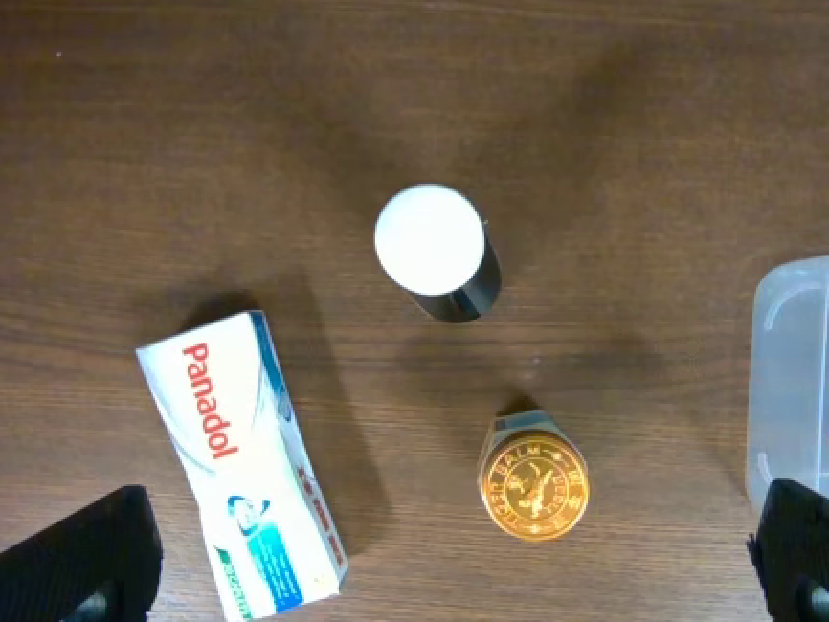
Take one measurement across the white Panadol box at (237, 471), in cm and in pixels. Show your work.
Actual size: about 4.7 cm
Edges: (193, 486), (307, 448)
Size in the image = sqrt((307 - 193)^2 + (486 - 448)^2) = 120 px
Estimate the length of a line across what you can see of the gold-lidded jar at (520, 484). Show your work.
Actual size: about 3.9 cm
Edges: (488, 513), (569, 443)
Size in the image = sqrt((569 - 488)^2 + (513 - 443)^2) = 107 px
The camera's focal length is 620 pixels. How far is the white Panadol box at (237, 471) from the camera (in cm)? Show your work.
Distance from the camera = focal length * actual size / size in the image = 620 * 4.7 / 120 = 24.3 cm
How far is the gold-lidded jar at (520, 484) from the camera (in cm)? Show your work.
Distance from the camera = focal length * actual size / size in the image = 620 * 3.9 / 107 = 22.6 cm
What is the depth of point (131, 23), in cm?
28.7
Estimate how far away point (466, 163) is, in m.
0.281
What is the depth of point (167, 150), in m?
0.286
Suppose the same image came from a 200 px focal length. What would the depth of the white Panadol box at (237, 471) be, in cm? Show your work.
Distance from the camera = focal length * actual size / size in the image = 200 * 4.7 / 120 = 7.8 cm
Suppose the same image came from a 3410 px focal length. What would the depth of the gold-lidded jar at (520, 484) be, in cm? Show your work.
Distance from the camera = focal length * actual size / size in the image = 3410 * 3.9 / 107 = 124.3 cm
